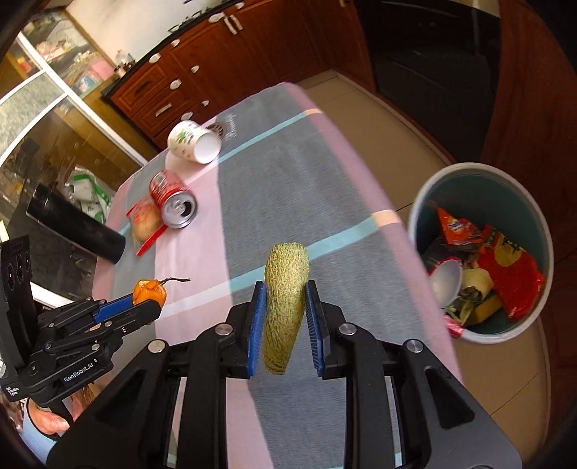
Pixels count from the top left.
the depth at the peel at [148, 291]?

Roughly 14.8 cm.

The green netted melon rind at [284, 307] — depth?

Approximately 11.4 cm.

Which is closest to the camera between the spot at pixel [462, 213] and the spot at pixel [393, 222]?

The spot at pixel [393, 222].

